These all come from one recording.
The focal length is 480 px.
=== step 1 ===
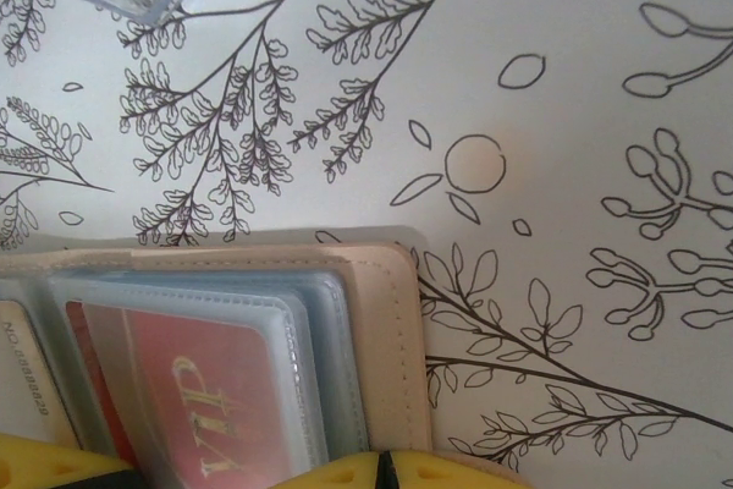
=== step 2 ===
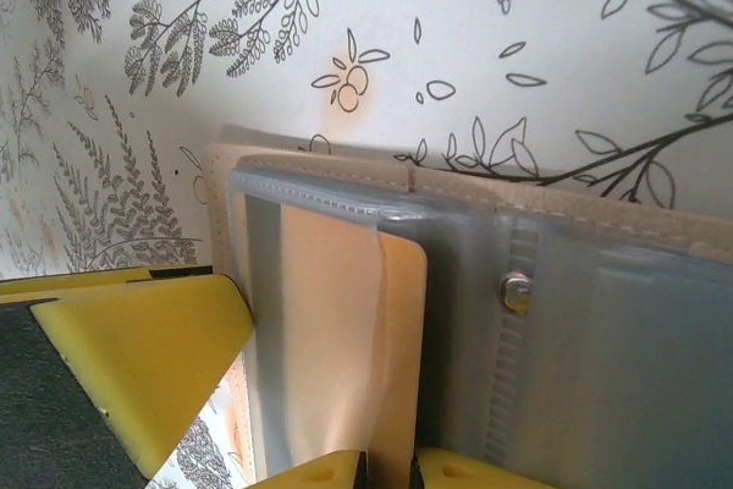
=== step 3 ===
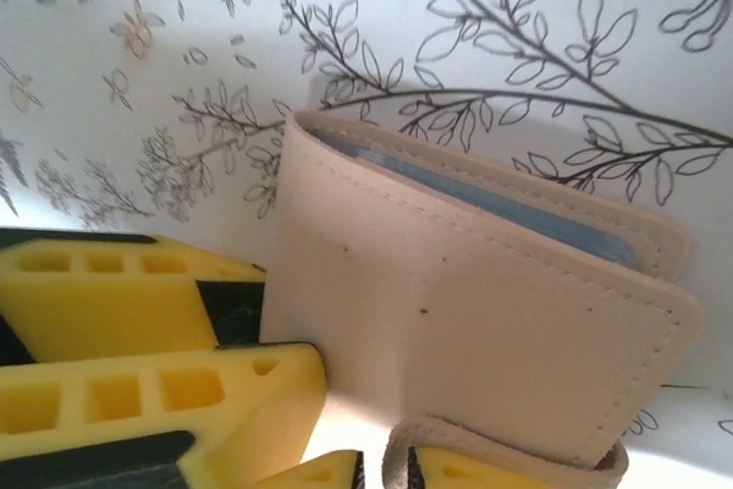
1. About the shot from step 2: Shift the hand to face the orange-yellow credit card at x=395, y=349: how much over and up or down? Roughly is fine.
0 in right, 1 in up
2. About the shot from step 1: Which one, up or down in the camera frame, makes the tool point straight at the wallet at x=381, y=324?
up
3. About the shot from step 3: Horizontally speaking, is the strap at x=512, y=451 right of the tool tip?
yes
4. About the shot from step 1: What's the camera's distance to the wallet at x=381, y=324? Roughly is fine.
3 in
